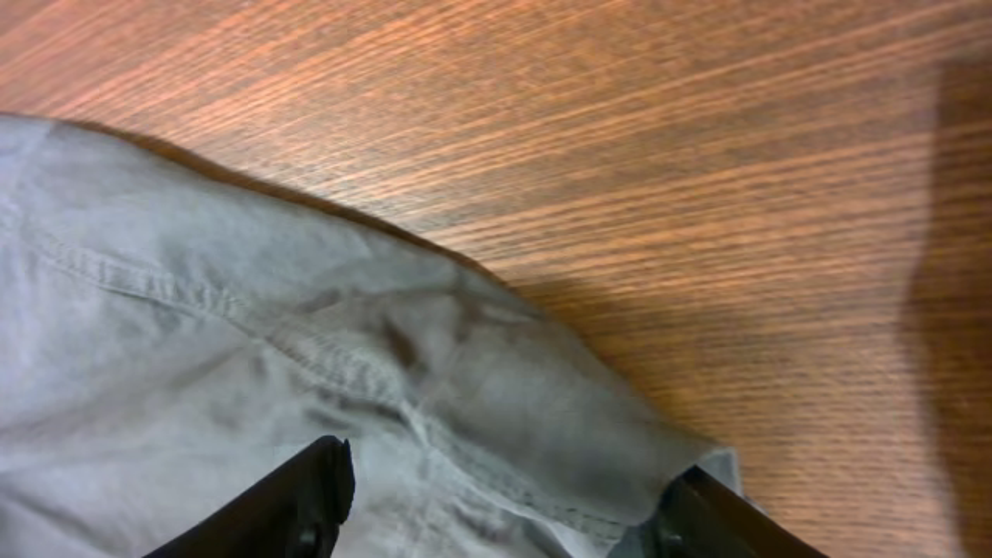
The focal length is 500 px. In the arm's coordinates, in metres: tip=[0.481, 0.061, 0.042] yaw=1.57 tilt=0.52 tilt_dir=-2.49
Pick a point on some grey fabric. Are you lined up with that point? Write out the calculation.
Grey fabric: at (228, 326)
Going straight down, the gripper lands at: (541, 407)
Offset right in the image: about -0.117 m
Offset up in the image: about 0.016 m
Image right, in the arm's axes = (cos(yaw), sin(yaw)) = (cos(1.57), sin(1.57)) = (0.001, 1.000)
Image up, in the arm's axes = (-sin(yaw), cos(yaw)) = (-1.000, 0.001)
Move = offset right * image right + offset up * image up = -0.117 * (0.001, 1.000) + 0.016 * (-1.000, 0.001) = (-0.016, -0.117) m
Goal = tip + move = (0.481, 0.061) + (-0.016, -0.117) = (0.465, -0.056) m
Length of the move = sqrt((-0.016)^2 + (-0.117)^2) = 0.118 m
Lined up (within 0.02 m)? 0.118 >= 0.02, so no
